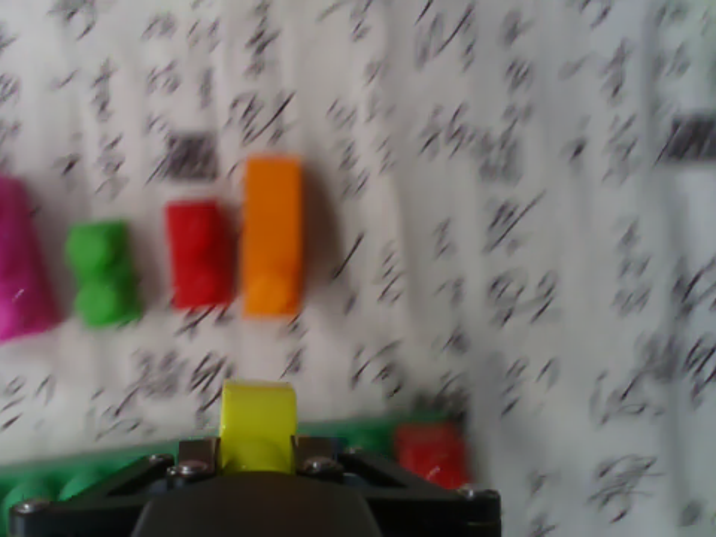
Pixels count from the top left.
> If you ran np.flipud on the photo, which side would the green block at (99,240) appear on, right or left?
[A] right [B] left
B
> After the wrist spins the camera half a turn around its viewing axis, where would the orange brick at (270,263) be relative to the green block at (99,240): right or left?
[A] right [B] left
B
